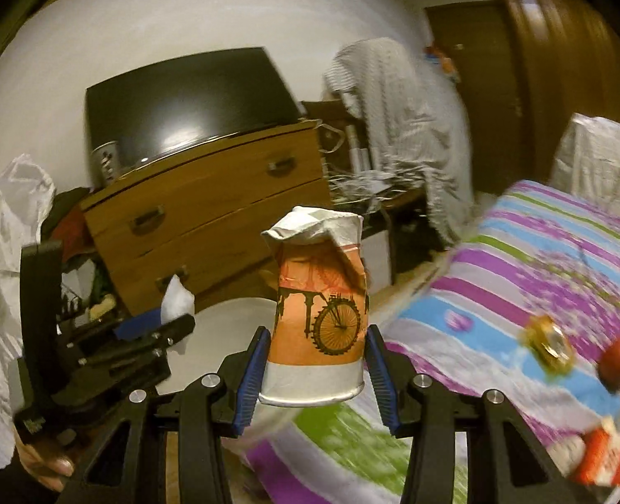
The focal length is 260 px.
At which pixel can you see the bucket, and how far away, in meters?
(229, 315), 0.462 meters

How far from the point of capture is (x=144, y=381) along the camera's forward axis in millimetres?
114

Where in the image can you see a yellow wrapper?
[547, 344]

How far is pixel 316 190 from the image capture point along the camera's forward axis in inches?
35.80

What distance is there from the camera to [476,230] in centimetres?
57.8

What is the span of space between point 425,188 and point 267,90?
89.7 centimetres

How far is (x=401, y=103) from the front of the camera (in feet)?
3.806

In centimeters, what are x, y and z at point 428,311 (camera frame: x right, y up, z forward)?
(19.2, -9.5, 37.3)

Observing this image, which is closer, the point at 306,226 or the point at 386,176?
the point at 306,226

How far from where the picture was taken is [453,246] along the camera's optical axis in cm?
140.6

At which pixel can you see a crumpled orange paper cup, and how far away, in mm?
(319, 311), 109 mm

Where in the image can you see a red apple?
(618, 364)

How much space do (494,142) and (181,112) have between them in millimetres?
2541

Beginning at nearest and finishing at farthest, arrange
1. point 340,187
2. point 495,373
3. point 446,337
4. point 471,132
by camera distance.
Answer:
1. point 495,373
2. point 446,337
3. point 340,187
4. point 471,132

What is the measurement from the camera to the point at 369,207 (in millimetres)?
1082

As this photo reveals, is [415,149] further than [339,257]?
Yes

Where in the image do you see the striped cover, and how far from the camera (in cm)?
(524, 282), 36.4 cm

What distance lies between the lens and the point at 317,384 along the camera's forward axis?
100 mm

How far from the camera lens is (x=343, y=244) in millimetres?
117

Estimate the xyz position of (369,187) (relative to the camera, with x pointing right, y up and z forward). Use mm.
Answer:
(287, 316, 1198)

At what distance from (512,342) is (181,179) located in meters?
0.816

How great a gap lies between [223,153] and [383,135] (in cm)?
97.1

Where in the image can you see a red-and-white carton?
(607, 453)
